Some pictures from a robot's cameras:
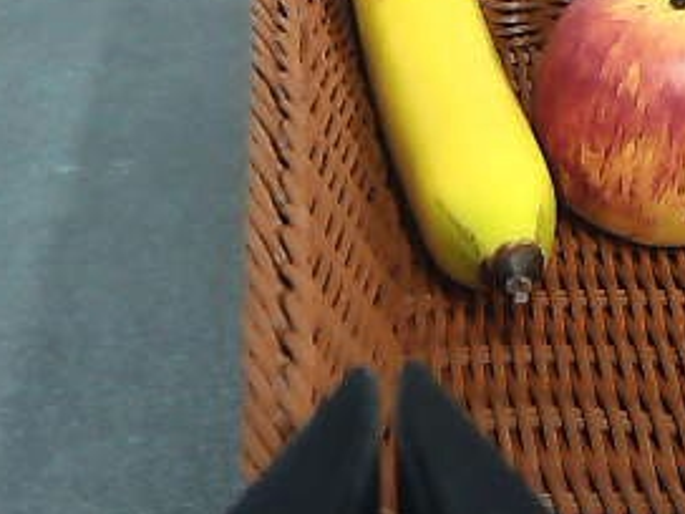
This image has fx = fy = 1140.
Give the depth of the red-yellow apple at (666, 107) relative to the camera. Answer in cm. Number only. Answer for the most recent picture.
28.4
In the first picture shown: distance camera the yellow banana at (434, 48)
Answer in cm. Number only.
32.2
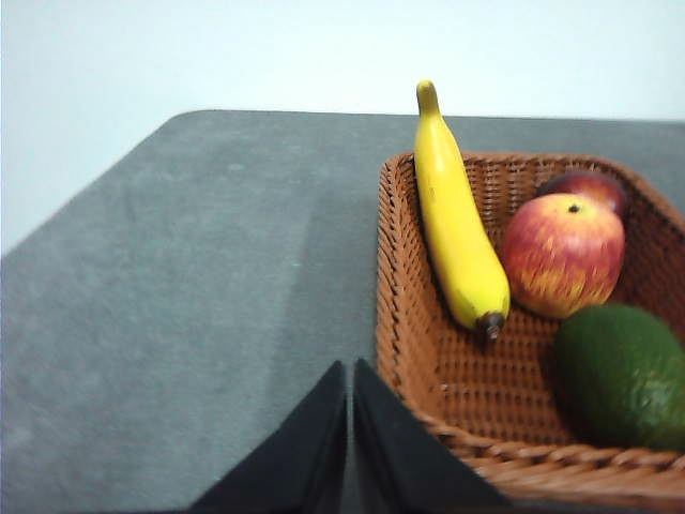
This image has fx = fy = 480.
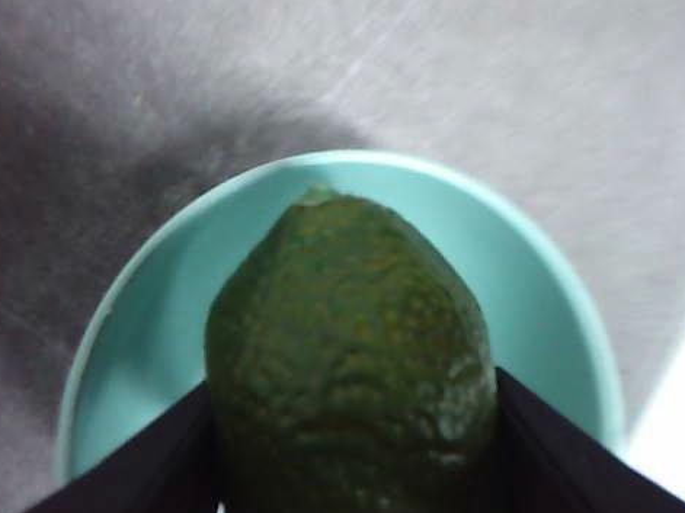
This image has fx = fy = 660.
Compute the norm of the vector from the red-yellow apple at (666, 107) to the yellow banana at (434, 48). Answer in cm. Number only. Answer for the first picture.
7.1
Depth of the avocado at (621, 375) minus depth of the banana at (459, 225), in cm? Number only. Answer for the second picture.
-10.9
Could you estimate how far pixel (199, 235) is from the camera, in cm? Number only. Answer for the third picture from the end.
34.5
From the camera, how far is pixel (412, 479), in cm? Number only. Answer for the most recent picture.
8.3
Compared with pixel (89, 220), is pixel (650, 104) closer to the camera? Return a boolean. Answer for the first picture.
True
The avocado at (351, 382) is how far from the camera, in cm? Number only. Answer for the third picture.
8.3
